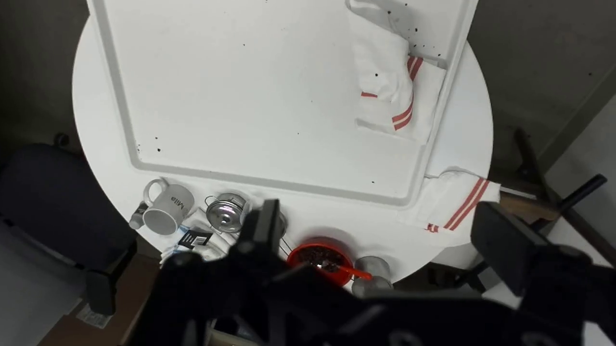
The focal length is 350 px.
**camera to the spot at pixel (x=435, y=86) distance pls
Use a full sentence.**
The spot at pixel (x=435, y=86) appears at a camera distance of 58.7 cm.

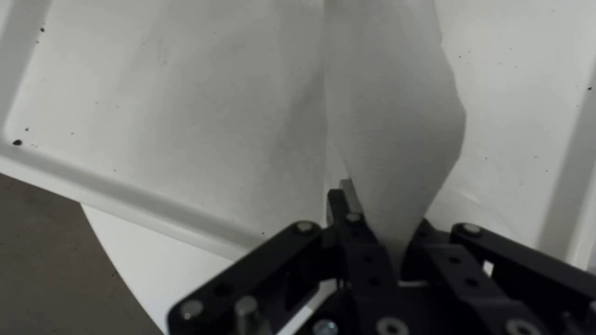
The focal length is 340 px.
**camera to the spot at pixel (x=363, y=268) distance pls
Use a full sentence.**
The spot at pixel (x=363, y=268) appears at a camera distance of 9.4 cm.

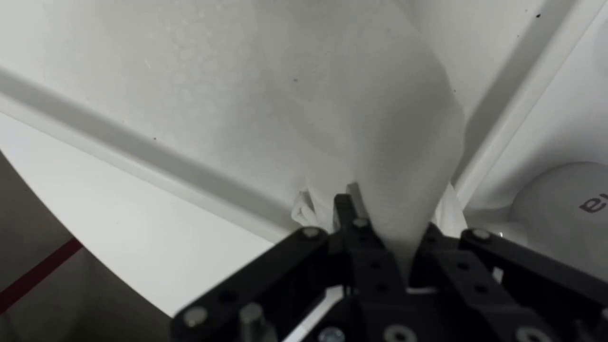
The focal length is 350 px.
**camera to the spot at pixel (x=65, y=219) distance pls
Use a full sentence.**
The spot at pixel (x=65, y=219) appears at a camera distance of 27.1 cm.

